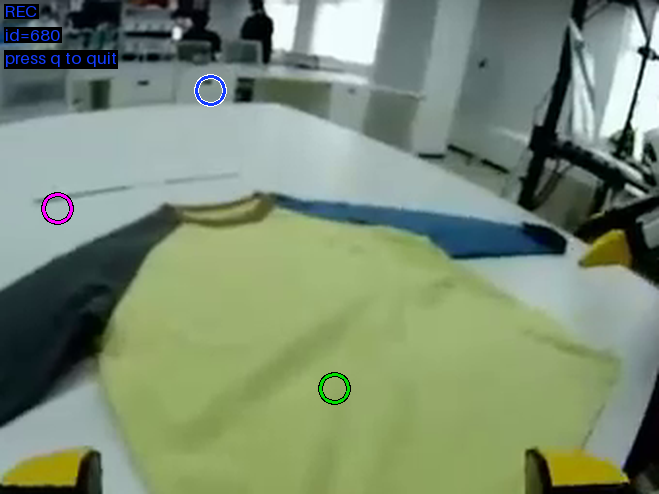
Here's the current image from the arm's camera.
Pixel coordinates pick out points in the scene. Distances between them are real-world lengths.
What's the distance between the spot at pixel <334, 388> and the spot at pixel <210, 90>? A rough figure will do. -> Approx. 2515 mm.
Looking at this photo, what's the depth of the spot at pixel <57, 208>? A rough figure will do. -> Approx. 402 mm.
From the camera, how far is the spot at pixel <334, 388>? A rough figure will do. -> Approx. 240 mm.
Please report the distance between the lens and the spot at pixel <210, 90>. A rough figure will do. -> Approx. 2385 mm.
